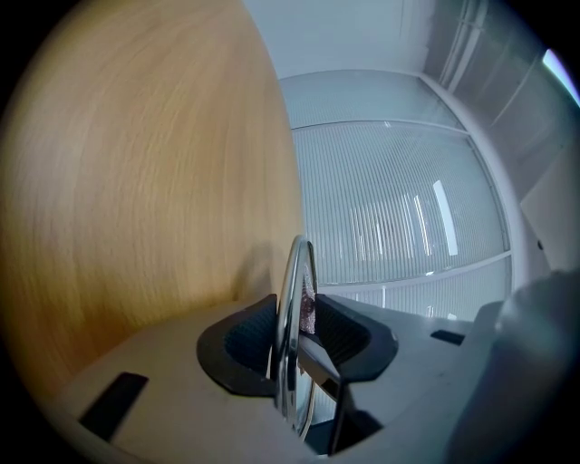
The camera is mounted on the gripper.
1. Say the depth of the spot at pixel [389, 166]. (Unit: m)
around 0.662m
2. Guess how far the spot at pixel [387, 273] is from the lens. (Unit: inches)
around 22.9in
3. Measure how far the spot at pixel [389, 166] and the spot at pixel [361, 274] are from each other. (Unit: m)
around 0.640m
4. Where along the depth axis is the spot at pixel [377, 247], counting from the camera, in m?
around 0.615m
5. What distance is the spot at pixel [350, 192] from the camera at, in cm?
around 69.4cm
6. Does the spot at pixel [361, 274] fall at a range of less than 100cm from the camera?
yes
